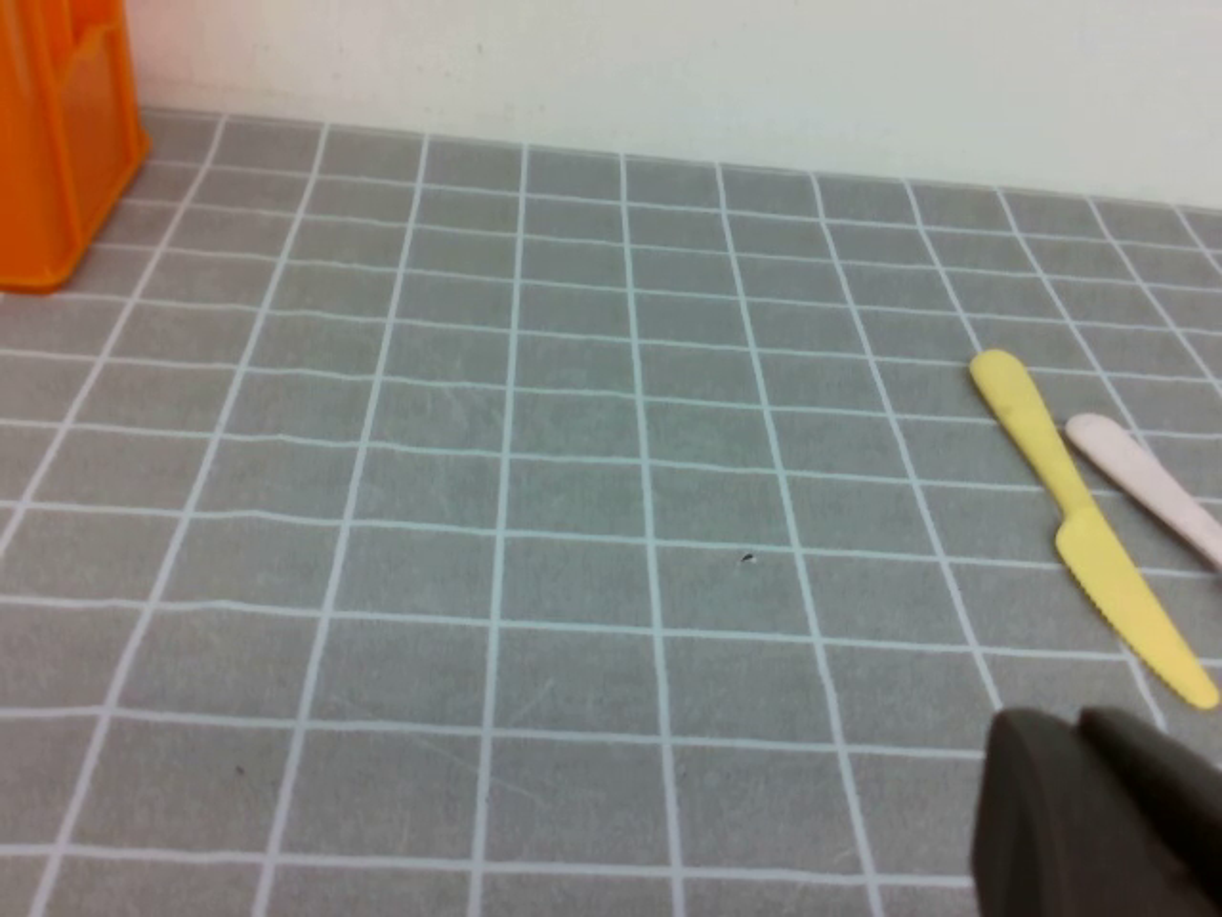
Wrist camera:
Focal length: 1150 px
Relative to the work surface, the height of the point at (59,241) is 0.019 m.
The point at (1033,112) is 0.042 m above the work surface.
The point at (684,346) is 0.000 m above the work surface.
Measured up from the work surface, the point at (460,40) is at 0.045 m.
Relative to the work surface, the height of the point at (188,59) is 0.023 m.
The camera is 0.271 m above the work surface.
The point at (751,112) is 0.026 m above the work surface.
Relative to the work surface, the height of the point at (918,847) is 0.000 m.
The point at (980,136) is 0.027 m above the work surface.
